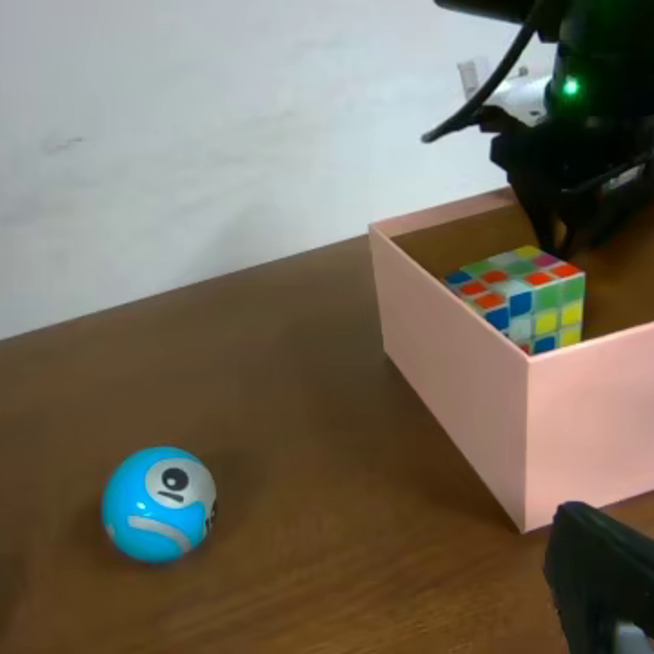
breadth of the blue ball = 56 millimetres.
the multicoloured checkered block observed depth = 367 millimetres.
depth at the blue ball = 285 millimetres.
